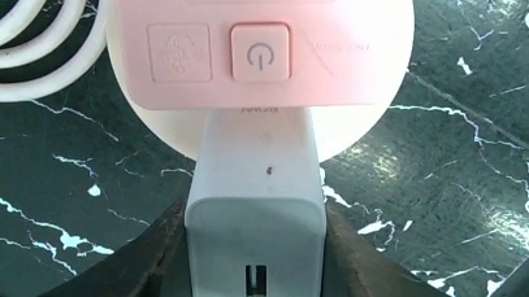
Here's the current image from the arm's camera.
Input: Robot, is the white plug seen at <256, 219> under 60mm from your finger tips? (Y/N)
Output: Y
